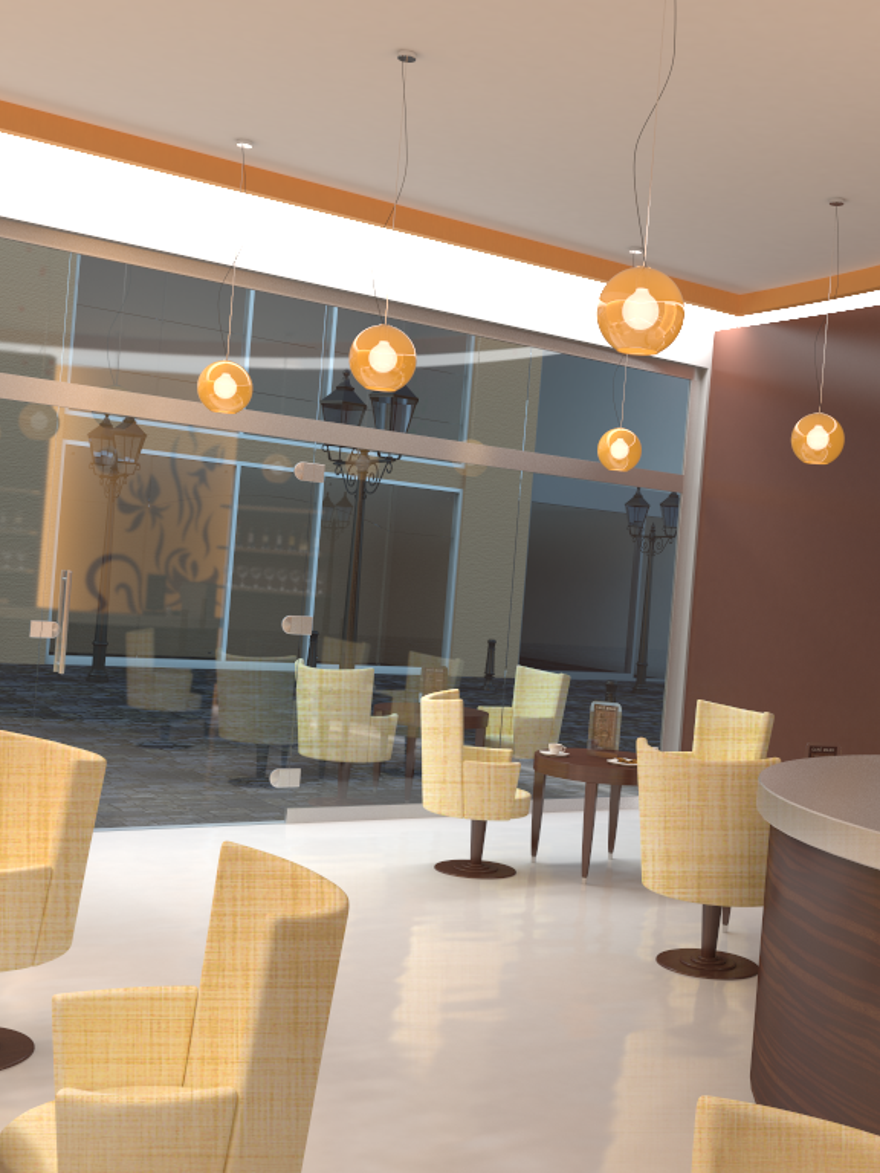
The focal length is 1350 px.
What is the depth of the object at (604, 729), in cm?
817.9
